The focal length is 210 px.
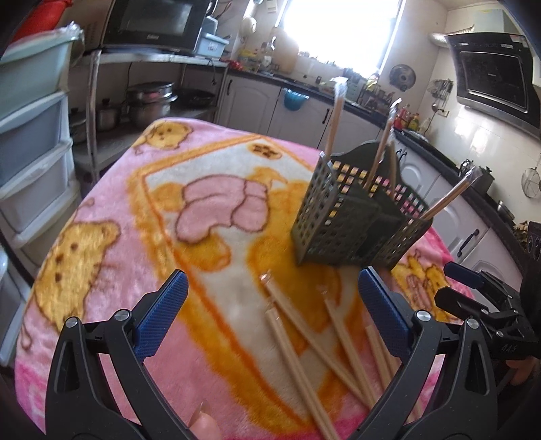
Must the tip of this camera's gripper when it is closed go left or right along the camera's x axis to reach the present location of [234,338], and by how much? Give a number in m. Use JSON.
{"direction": "left", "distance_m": 0.032}

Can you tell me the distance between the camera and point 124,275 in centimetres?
16.9

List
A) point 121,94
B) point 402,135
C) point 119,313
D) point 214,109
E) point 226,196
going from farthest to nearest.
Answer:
point 214,109 > point 402,135 > point 121,94 > point 226,196 > point 119,313

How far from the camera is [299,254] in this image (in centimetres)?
25.7

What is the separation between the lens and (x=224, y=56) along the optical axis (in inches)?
47.79

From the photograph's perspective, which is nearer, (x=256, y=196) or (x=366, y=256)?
(x=366, y=256)

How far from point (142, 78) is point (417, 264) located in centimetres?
149.0

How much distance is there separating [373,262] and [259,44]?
2.064 metres

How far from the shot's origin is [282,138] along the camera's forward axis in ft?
5.006

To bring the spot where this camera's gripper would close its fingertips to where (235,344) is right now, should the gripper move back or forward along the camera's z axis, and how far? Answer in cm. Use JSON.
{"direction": "forward", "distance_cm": 2.8}

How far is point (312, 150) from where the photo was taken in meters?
0.624

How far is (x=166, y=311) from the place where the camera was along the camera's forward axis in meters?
0.082

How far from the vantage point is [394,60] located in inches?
52.91

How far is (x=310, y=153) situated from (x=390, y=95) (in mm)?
1736

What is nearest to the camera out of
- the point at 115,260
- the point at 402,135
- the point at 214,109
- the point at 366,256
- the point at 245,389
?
the point at 245,389

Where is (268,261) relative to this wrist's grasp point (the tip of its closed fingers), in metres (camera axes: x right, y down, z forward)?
(-0.001, 0.019, 0.114)

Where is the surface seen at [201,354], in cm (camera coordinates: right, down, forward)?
(-5.8, 11.7, 14.2)

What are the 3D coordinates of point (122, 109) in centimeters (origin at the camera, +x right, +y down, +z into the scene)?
(-68.8, -49.5, 69.8)

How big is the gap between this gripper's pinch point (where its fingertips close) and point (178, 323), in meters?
0.105

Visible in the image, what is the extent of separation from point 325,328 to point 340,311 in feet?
0.105

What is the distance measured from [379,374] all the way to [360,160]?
26.0 centimetres

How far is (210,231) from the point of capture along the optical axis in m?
0.254

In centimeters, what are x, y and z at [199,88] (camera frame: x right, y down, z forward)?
(-55.1, -99.2, 134.0)

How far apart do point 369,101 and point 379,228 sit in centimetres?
191.7

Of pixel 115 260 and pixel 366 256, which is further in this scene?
pixel 366 256

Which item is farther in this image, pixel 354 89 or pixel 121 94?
pixel 354 89

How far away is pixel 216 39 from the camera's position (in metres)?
0.928
